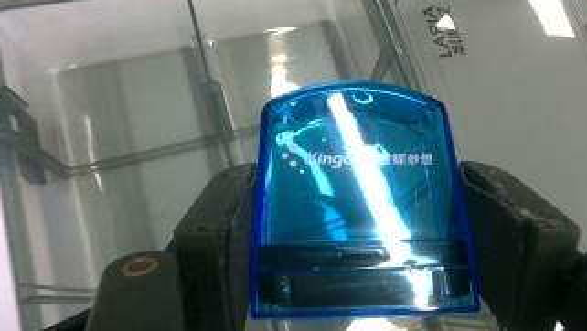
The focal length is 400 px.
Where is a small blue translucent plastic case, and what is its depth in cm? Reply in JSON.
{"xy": [362, 244], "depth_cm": 9.0}
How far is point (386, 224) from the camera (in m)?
0.09
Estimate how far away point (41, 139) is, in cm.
15.6
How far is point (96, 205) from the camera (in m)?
0.15
